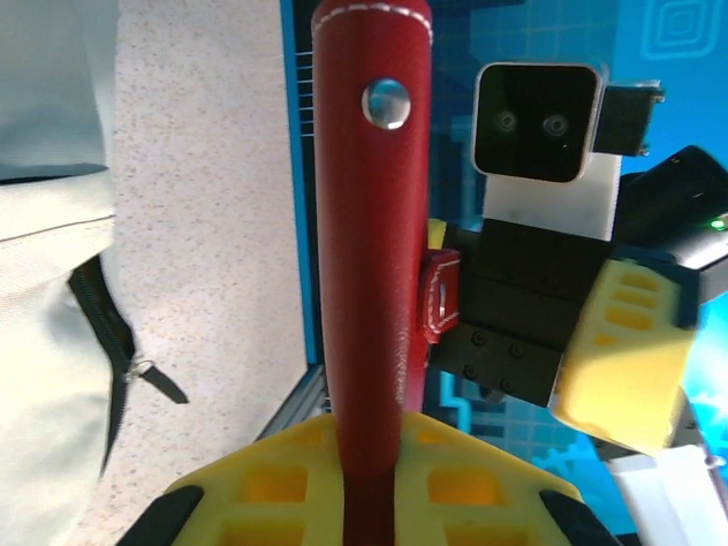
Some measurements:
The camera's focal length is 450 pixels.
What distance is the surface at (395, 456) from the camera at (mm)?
70mm.
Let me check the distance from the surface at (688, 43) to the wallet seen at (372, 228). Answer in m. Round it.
0.65m.
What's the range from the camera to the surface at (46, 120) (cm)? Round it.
16cm.
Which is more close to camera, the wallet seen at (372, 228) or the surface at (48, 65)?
The wallet seen at (372, 228).
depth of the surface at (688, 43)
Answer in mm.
525mm.
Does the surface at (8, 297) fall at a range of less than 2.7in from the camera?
No.
